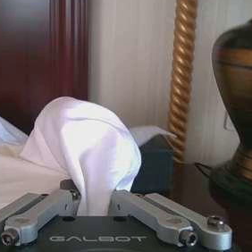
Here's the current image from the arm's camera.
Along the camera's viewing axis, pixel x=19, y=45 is 746 mm out.
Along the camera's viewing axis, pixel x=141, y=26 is 774 mm out.
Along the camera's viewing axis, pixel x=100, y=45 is 792 mm out.
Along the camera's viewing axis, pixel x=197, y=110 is 810 mm out.
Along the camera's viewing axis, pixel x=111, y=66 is 805 mm out.
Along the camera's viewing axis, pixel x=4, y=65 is 760 mm out.
